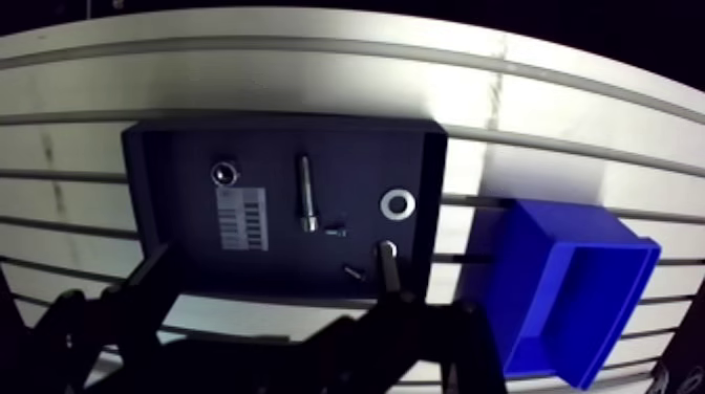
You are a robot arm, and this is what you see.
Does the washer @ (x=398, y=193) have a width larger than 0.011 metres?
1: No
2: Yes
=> 2
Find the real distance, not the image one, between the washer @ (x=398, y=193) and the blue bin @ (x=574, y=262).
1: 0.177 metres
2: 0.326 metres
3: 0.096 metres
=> 1
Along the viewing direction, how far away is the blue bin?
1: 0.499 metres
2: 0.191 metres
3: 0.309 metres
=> 3
